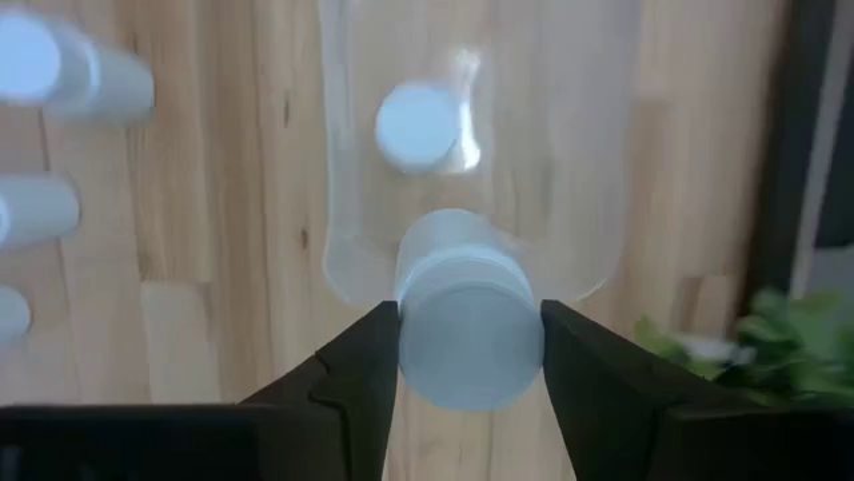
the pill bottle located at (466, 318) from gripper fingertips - 0.008 m
